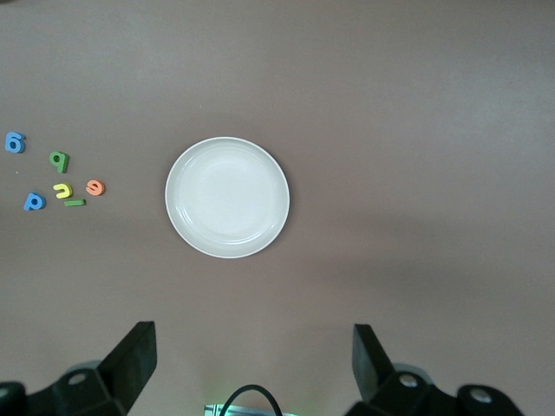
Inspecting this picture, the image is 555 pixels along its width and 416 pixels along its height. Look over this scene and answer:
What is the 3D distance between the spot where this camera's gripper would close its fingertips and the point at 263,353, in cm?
51.5

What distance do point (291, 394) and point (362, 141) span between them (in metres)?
0.499

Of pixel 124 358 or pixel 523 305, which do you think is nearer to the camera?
pixel 124 358

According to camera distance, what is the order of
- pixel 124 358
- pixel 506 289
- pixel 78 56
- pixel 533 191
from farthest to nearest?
pixel 506 289, pixel 533 191, pixel 78 56, pixel 124 358

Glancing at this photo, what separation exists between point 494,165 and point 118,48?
62.3cm

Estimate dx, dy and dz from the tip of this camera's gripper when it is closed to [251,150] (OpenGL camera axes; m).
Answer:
(-0.034, 0.152, -0.364)

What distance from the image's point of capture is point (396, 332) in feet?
2.032

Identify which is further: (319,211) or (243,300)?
(243,300)

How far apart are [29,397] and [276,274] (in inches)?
19.59

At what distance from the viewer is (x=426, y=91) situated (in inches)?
20.39

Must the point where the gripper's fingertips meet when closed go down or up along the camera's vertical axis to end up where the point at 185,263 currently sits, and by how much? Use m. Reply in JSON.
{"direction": "down", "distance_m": 0.036}

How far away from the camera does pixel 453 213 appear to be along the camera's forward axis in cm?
56.5

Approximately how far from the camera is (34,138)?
0.539 m

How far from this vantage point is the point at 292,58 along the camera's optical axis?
50.8 cm

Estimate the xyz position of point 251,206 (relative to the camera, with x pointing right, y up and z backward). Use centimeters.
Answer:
(-4.6, 0.4, -55.9)

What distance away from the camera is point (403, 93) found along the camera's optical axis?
519 millimetres

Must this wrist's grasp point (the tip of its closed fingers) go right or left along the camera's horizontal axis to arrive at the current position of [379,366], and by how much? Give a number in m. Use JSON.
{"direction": "right", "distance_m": 0.045}

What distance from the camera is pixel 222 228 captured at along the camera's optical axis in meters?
0.569

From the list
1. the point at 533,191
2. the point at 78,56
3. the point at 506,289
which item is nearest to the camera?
the point at 78,56

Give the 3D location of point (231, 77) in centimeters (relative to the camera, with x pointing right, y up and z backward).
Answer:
(-7.5, 20.3, -51.5)

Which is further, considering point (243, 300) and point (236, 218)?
point (243, 300)

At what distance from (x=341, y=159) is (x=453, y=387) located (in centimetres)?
50.1

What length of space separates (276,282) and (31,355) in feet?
1.627

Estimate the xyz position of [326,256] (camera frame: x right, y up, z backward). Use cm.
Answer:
(8.1, -8.1, -58.5)

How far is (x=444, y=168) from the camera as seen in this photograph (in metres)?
0.547

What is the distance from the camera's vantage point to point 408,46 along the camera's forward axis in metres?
0.503

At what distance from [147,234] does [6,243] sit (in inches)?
9.94
